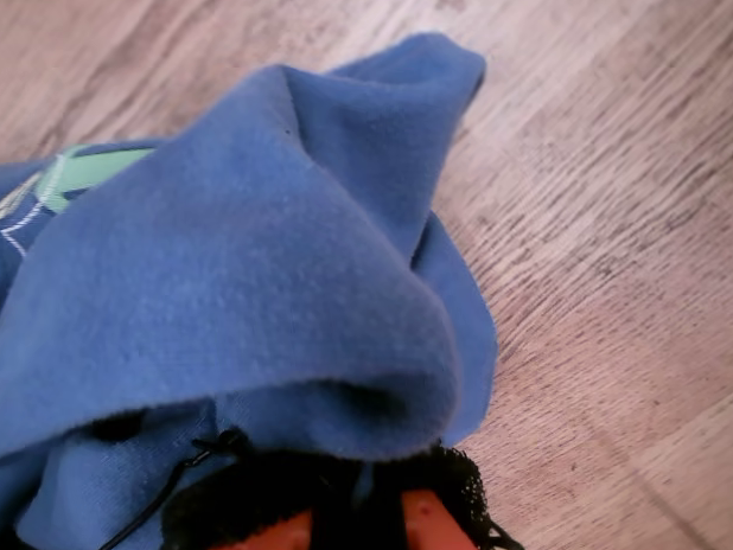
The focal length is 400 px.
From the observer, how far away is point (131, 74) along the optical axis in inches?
6.43

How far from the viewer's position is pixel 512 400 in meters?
0.191

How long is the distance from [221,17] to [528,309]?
0.176 m

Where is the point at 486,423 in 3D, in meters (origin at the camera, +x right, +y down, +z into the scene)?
(0.056, 0.070, 0.195)

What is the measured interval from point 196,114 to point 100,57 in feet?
0.153

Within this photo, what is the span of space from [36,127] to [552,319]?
245mm

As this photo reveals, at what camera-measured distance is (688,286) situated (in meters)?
0.175

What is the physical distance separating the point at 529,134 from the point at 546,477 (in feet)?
0.515

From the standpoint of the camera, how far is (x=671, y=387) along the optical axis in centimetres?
18.5

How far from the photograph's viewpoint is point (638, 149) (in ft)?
0.539

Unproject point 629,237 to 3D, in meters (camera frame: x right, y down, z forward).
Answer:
(0.106, -0.015, 0.171)

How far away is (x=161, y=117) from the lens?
0.168 meters

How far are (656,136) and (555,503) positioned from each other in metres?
0.169

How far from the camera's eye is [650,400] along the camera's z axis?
7.37 inches

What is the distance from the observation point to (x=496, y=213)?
0.560 feet

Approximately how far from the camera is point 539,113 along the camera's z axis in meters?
0.162

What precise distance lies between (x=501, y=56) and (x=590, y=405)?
0.154 metres

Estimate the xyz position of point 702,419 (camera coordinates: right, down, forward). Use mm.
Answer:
(149, 64, 188)
